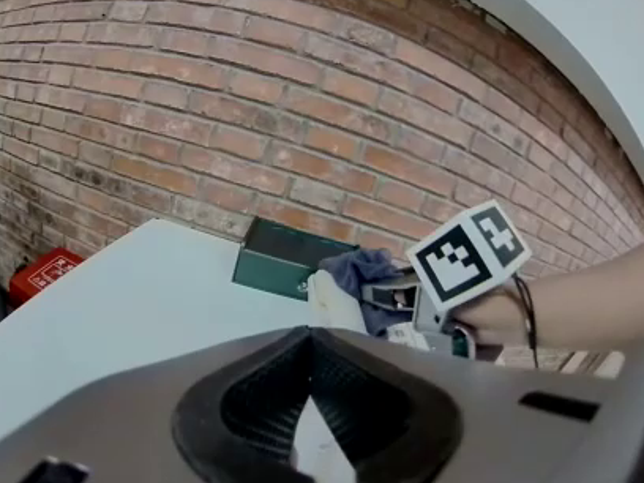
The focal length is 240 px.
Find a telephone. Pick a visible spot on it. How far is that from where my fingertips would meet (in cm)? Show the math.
Where the fingertips would meet: pixel (326, 319), depth ≈ 11.0 cm
Telephone: pixel (333, 299), depth ≈ 30.8 cm
Ahead = object depth - fingertip depth = 30.8 - 11.0 = 19.8 cm
Right of the fingertips ≈ 2.4 cm
Down from the fingertips ≈ 6.7 cm
Distance = √(ahead² + right² + down²) = √(19.8² + 2.4² + 6.7²) = 21.0 cm
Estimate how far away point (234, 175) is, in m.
0.493
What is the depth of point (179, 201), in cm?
50.5
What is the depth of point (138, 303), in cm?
28.0
